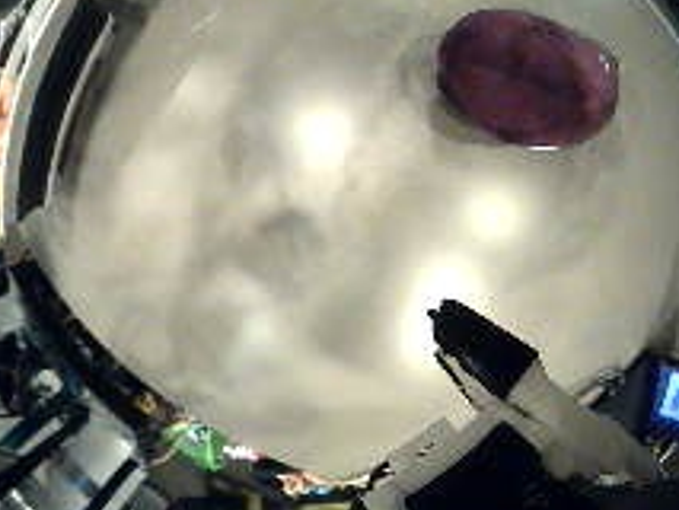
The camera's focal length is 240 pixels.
Operator: Compute the depth difference, pixel (247, 406) minus pixel (556, 189). Use metres.
Robot: 0.108 meters
Operator: Compute the depth difference, pixel (180, 231) minus pixel (349, 189). Use metres.
Robot: 0.030 meters
Operator: Compute the depth difference, pixel (224, 393) minus pixel (374, 253). Use metres.
Robot: 0.072 meters
